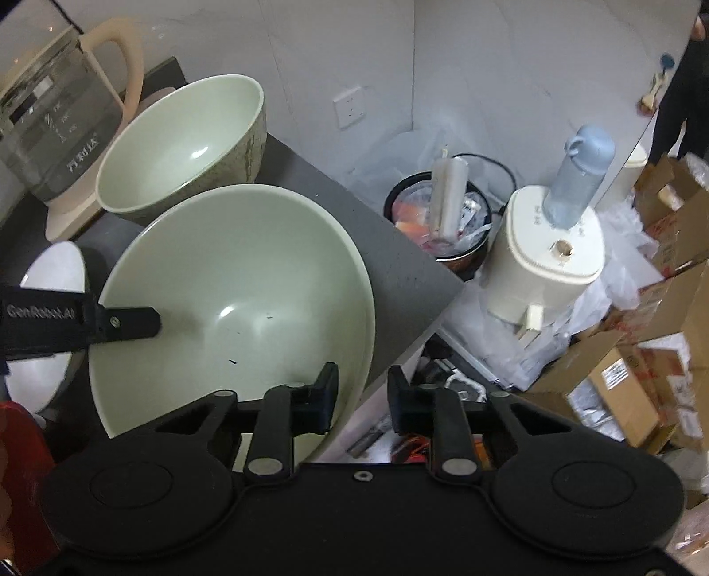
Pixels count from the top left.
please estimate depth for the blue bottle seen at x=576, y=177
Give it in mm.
375

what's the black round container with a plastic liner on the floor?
It's a trash bin.

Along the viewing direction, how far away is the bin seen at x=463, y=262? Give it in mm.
591

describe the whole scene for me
A black gripper is over a dark grey counter holding pale green bowls and a glass kettle. On the floor beyond it are a lined trash bin, a white appliance with a light blue bottle on top, and plastic bags. Opened cardboard boxes are piled up on the right.

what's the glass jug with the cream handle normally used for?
It's normally used for heating water.

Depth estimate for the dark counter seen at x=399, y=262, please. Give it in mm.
199

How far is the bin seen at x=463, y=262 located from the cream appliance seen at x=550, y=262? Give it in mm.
178

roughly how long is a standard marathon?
About 42 km

